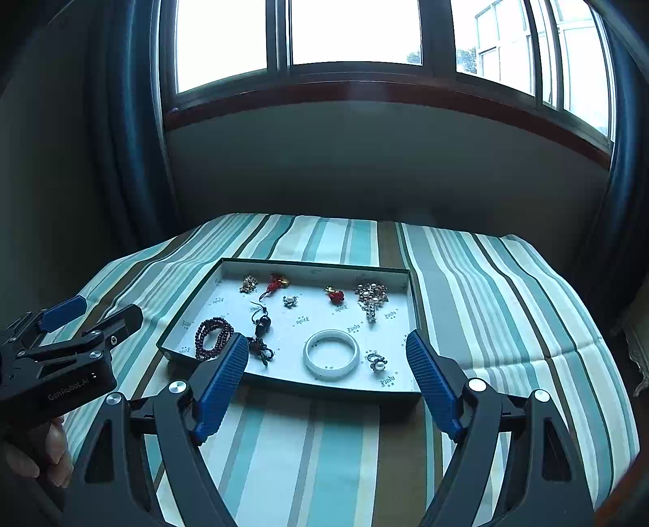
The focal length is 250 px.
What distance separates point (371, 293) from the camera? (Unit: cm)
37.6 cm

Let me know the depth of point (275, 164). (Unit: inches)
32.1 in

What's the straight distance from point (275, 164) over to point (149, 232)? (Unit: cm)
55.7 cm

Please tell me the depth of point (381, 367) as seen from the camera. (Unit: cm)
26.9 cm

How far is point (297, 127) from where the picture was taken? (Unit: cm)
72.7 cm

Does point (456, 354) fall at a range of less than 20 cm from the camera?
no

